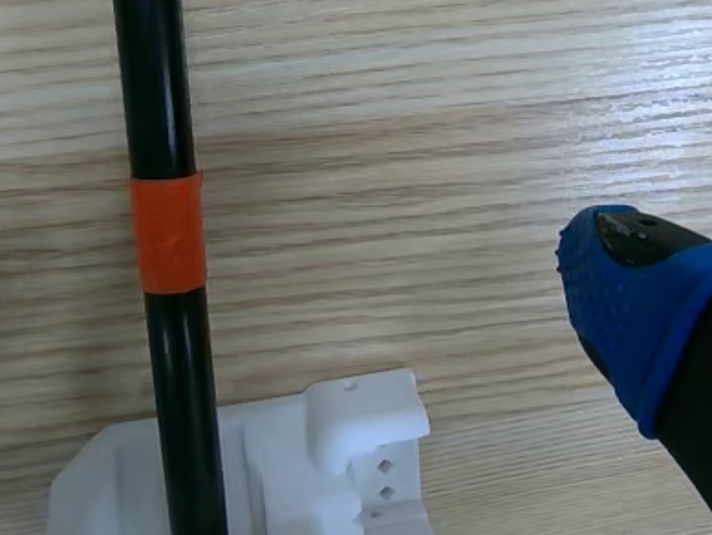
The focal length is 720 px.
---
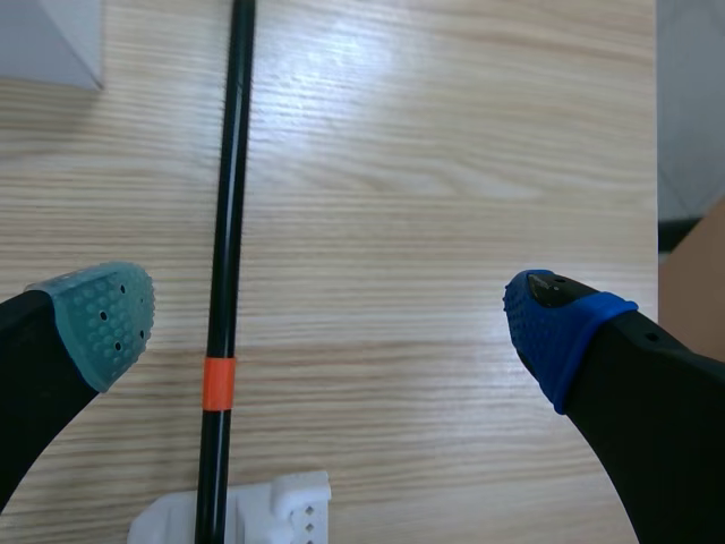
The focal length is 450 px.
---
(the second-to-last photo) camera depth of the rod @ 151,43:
119mm
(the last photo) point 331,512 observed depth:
221mm
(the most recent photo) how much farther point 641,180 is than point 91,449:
84mm
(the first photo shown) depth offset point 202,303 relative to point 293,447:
-31mm
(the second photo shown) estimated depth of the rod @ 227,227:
187mm
